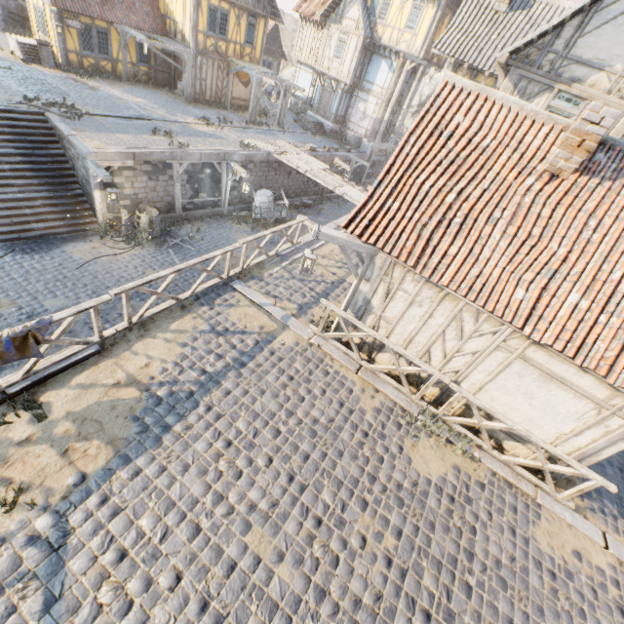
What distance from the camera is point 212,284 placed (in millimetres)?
8336

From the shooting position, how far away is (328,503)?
5395 mm

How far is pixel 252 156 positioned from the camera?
58.4 feet

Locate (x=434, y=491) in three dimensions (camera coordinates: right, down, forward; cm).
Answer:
(241, 354, 613)

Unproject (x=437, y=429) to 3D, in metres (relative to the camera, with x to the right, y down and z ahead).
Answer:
(2.90, 2.72, 7.21)

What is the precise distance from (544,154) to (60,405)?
1023 cm

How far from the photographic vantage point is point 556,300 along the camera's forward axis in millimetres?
5809

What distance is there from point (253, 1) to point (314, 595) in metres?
29.7

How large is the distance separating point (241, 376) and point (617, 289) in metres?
7.41

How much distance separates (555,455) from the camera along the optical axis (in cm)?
666

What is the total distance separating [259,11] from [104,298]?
2553 centimetres

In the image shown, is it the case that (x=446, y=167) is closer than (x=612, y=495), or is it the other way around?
(x=446, y=167)

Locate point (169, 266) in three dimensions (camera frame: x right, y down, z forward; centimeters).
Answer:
(-624, -198, 1364)

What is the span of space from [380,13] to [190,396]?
2877 centimetres

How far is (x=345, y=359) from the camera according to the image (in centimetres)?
798

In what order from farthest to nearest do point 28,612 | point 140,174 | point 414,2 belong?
point 414,2 → point 140,174 → point 28,612

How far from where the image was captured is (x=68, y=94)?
16.0 m

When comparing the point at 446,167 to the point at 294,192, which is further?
the point at 294,192

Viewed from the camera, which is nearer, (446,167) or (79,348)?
(79,348)

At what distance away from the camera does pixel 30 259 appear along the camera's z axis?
11617 millimetres

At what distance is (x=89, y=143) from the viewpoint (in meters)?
12.7

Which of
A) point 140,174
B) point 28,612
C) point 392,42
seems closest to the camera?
point 28,612

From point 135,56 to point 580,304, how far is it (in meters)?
28.0
